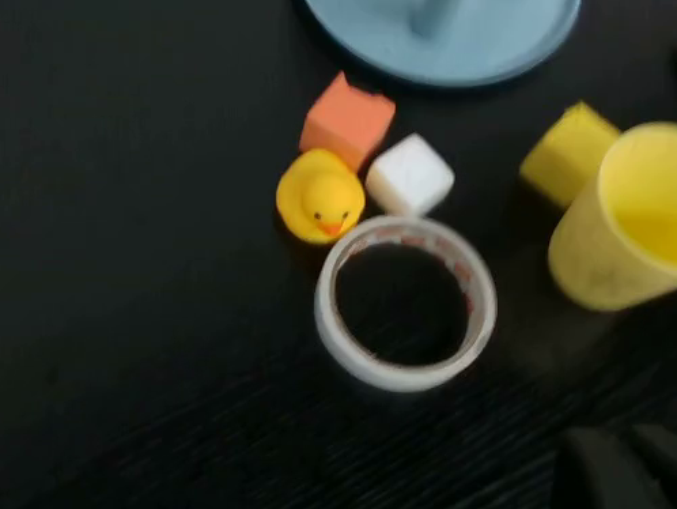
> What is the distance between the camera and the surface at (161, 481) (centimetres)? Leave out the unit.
39.7
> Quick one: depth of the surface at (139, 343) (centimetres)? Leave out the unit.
42.6
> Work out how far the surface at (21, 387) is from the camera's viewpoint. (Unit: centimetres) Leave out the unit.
40.7
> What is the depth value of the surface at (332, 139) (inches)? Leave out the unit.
18.3
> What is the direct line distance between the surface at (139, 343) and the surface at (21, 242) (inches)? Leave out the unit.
3.4
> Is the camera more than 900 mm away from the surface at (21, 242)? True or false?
False
